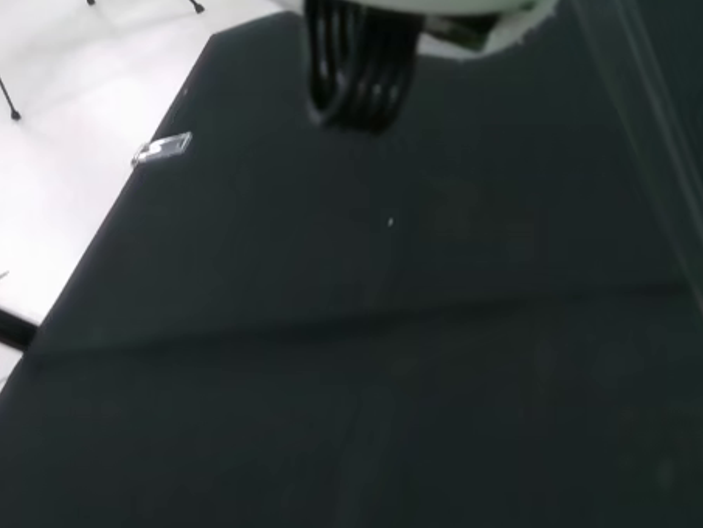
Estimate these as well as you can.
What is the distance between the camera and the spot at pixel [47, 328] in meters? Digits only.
0.562
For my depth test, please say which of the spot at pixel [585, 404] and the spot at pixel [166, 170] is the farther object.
spot at pixel [166, 170]
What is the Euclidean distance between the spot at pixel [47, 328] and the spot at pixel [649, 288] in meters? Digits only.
0.349
